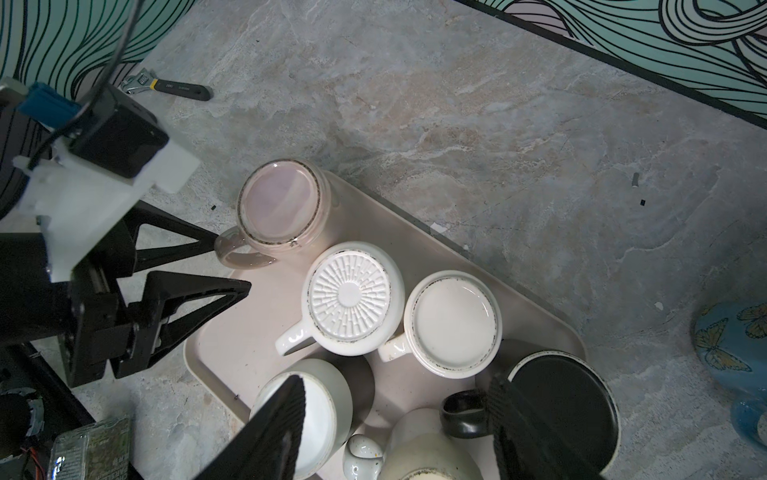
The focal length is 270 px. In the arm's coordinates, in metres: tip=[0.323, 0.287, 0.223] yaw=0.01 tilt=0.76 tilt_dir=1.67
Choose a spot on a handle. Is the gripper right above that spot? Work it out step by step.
Handle: at (230, 241)
Going straight down, the gripper lands at: (406, 350)
Offset right in the image ≈ -0.163 m
Offset up in the image ≈ 0.092 m
Image right, in the arm's axes = (cos(yaw), sin(yaw)) = (cos(0.01), sin(0.01)) = (1.000, 0.010)
Image up, in the arm's axes = (-sin(yaw), cos(yaw)) = (-0.010, 1.000)
Move = offset right × image right + offset up × image up = -0.163 × (1.000, 0.010) + 0.092 × (-0.010, 1.000) = (-0.164, 0.090) m
New position = tip + move = (0.323, 0.287) + (-0.164, 0.090) = (0.159, 0.377) m
Length of the move = √((-0.164)² + 0.090²) = 0.187 m
Lined up (within 0.02 m)? 0.187 ≥ 0.02, so no
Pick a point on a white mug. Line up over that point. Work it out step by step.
White mug: at (352, 292)
Going straight down, the gripper lands at: (406, 350)
Offset right in the image ≈ -0.044 m
Offset up in the image ≈ 0.044 m
Image right, in the arm's axes = (cos(yaw), sin(yaw)) = (cos(0.01), sin(0.01)) = (1.000, 0.010)
Image up, in the arm's axes = (-sin(yaw), cos(yaw)) = (-0.010, 1.000)
Move = offset right × image right + offset up × image up = -0.044 × (1.000, 0.010) + 0.044 × (-0.010, 1.000) = (-0.044, 0.044) m
New position = tip + move = (0.323, 0.287) + (-0.044, 0.044) = (0.279, 0.331) m
Length of the move = √((-0.044)² + 0.044²) = 0.062 m
Lined up before moving (within 0.02 m)? 0.062 ≥ 0.02, so no
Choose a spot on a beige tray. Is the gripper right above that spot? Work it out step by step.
Beige tray: at (233, 359)
Going straight down, the gripper lands at: (406, 350)
Offset right in the image ≈ -0.204 m
Offset up in the image ≈ -0.015 m
Image right, in the arm's axes = (cos(yaw), sin(yaw)) = (cos(0.01), sin(0.01)) = (1.000, 0.010)
Image up, in the arm's axes = (-sin(yaw), cos(yaw)) = (-0.010, 1.000)
Move = offset right × image right + offset up × image up = -0.204 × (1.000, 0.010) + (-0.015) × (-0.010, 1.000) = (-0.204, -0.017) m
New position = tip + move = (0.323, 0.287) + (-0.204, -0.017) = (0.119, 0.270) m
Length of the move = √((-0.204)² + (-0.017)²) = 0.205 m
Lined up (within 0.02 m)? 0.205 ≥ 0.02, so no
